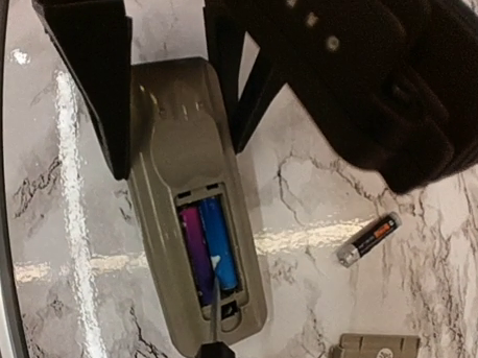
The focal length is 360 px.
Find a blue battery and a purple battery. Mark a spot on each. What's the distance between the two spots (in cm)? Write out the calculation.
Blue battery: at (216, 236), depth ≈ 15.1 cm
Purple battery: at (189, 215), depth ≈ 14.5 cm
Gap across the image ≈ 1.4 cm
Depth gap = 15.1 - 14.5 = 0.6 cm
Straight-line distance = sqrt(gap across the image^2 + depth gap^2) = sqrt(1.4^2 + 0.6^2) = 1.5 cm
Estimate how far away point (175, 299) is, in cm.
14.7
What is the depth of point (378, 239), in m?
0.179
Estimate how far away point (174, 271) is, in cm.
14.4
